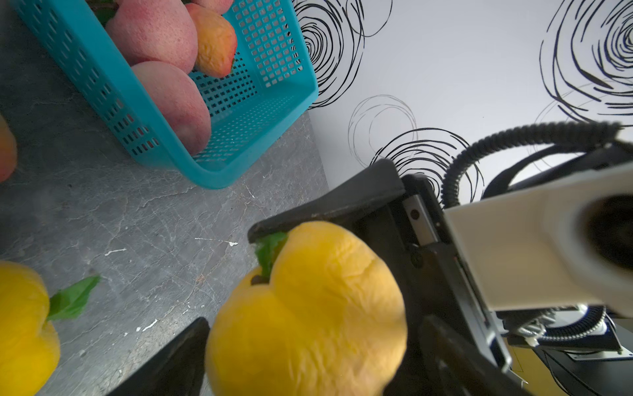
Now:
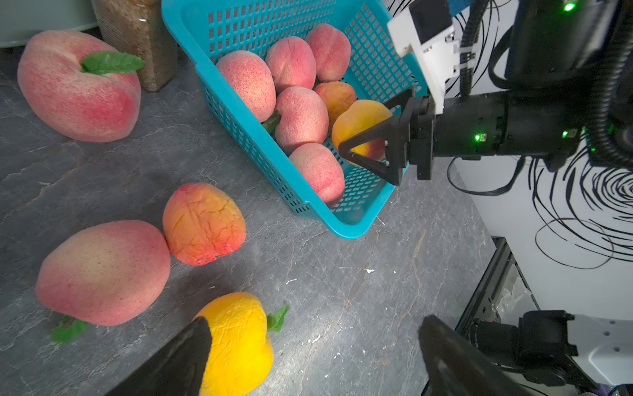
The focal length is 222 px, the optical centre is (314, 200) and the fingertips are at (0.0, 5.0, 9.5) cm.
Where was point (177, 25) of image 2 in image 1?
out of view
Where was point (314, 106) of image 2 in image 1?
[177, 15]
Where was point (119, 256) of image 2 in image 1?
out of view
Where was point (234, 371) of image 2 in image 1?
out of view
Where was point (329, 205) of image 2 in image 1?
[185, 145]
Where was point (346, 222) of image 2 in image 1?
[207, 168]
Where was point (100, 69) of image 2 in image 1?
out of view
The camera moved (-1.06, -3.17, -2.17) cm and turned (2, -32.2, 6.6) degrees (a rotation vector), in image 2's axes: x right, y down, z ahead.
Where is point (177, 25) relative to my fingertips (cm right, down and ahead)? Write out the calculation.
In image 1: out of view, so can't triangulate
Depth ≈ 17.8 cm
Right of the camera ≈ -11.0 cm
Down from the camera ≈ -13.2 cm
From the fingertips = (right, down, depth) − fingertips = (-11.0, -13.2, 17.8) − (0.0, 5.0, 9.5) = (-11.0, -18.2, 8.3) cm
If I closed now, would that point be between the fingertips? no
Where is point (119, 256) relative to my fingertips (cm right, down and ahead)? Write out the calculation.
In image 1: out of view, so can't triangulate
Depth ≈ 15.3 cm
Right of the camera ≈ -13.5 cm
Down from the camera ≈ 3.6 cm
From the fingertips = (right, down, depth) − fingertips = (-13.5, 3.6, 15.3) − (0.0, 5.0, 9.5) = (-13.5, -1.4, 5.8) cm
If I closed now, would that point be between the fingertips? no
